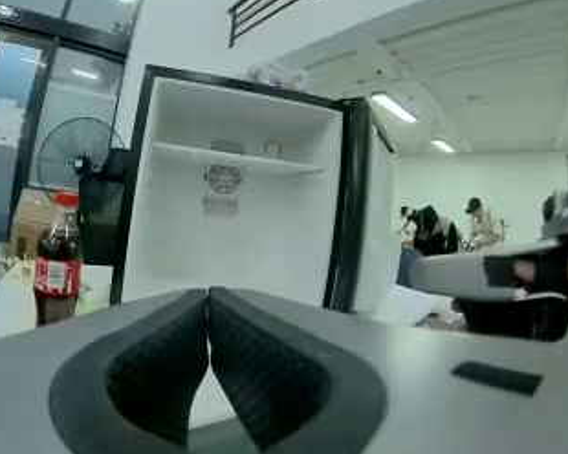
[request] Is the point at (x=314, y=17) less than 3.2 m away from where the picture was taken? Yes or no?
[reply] Yes.
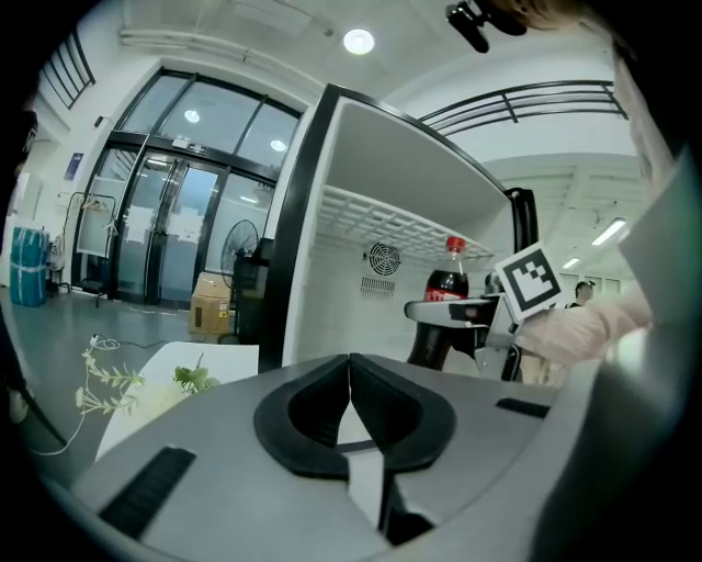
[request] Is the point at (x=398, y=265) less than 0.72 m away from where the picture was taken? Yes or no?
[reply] Yes.
